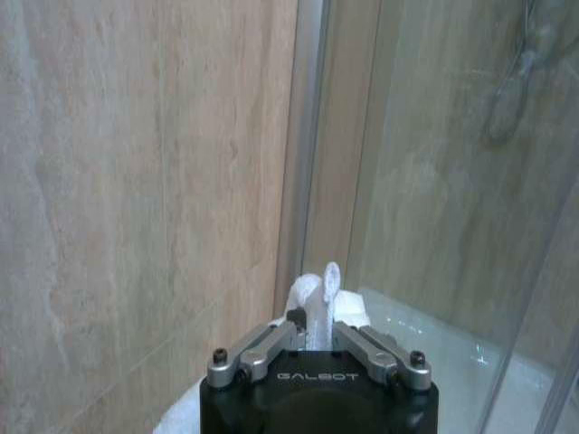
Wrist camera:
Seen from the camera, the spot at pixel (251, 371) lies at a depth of 0.120 m.
